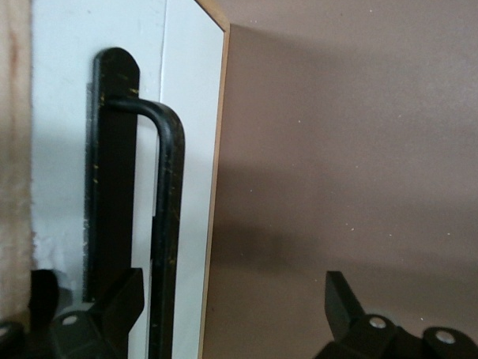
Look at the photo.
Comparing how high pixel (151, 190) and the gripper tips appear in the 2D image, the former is higher.
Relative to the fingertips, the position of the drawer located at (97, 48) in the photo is higher.
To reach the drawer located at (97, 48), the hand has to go left.
